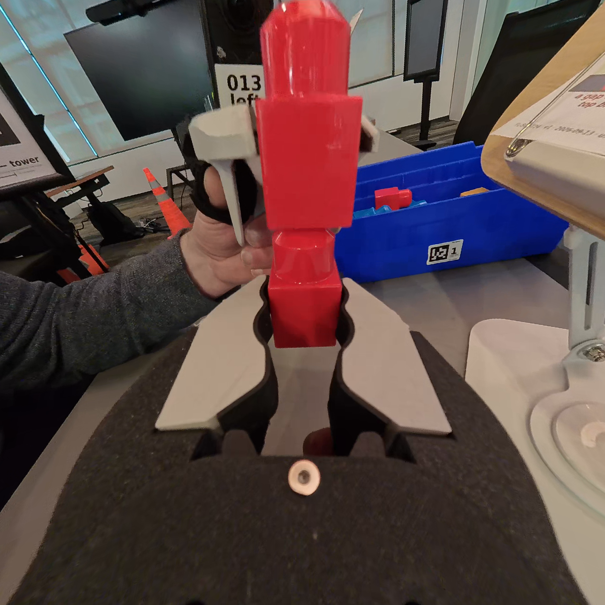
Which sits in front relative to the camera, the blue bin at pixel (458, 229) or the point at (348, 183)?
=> The point at (348, 183)
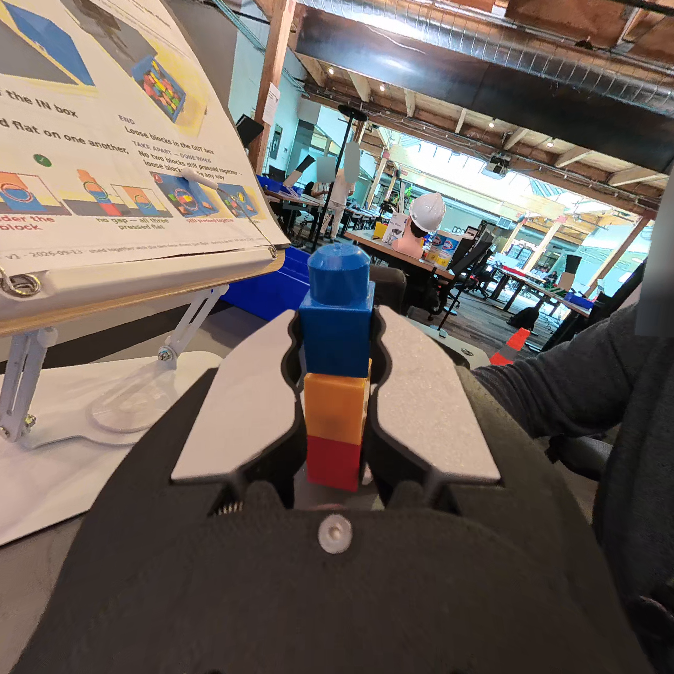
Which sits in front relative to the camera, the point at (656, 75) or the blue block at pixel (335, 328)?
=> The blue block at pixel (335, 328)
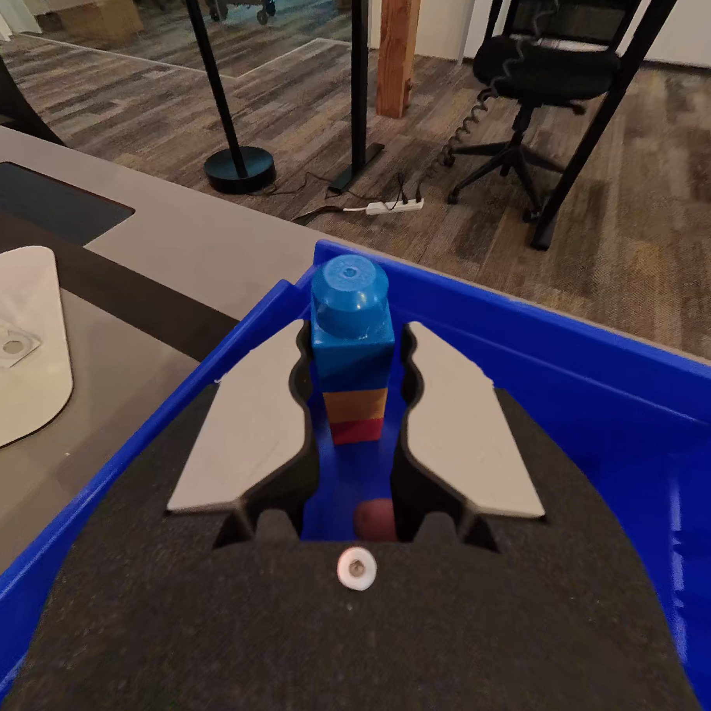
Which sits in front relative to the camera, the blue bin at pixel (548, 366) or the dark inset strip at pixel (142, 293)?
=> The blue bin
